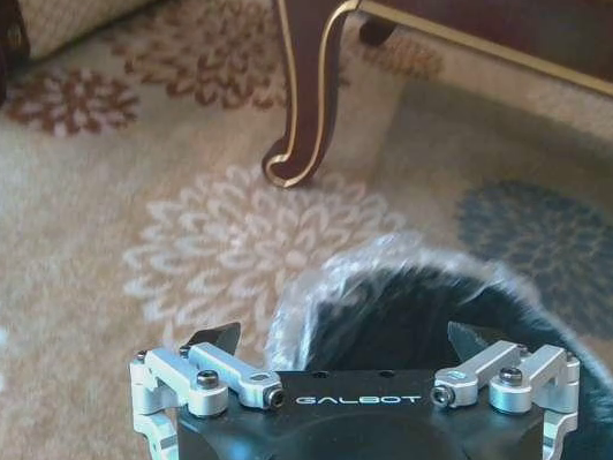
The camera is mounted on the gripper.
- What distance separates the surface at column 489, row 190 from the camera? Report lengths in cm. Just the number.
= 88.3
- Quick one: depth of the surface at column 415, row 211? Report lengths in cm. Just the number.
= 79.1
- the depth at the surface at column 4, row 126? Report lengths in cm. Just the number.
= 73.7
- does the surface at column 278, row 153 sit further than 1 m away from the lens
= No
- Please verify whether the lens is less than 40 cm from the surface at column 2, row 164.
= No
